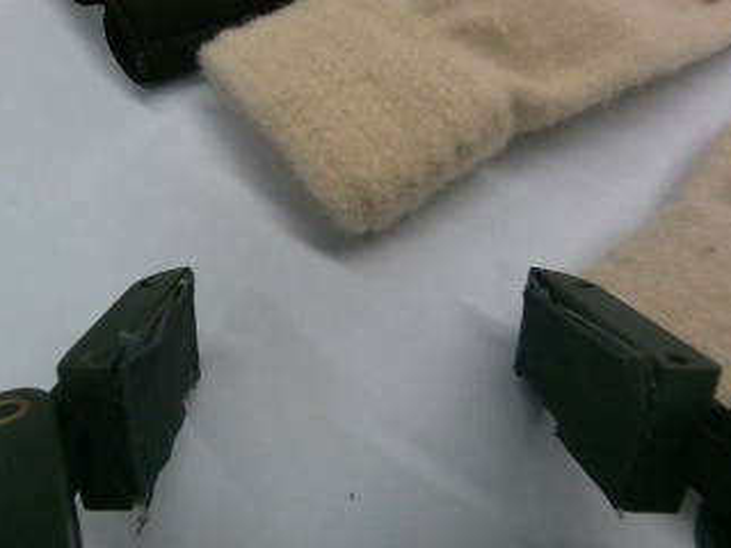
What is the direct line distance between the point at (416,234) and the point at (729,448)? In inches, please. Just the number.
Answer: 3.1
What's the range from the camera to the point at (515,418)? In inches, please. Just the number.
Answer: 4.3
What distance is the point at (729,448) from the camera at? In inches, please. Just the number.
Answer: 2.5
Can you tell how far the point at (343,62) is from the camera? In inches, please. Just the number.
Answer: 4.9
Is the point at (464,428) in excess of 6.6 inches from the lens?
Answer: No.
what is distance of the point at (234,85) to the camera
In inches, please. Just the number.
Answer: 4.8
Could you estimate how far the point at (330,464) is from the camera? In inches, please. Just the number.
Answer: 4.0
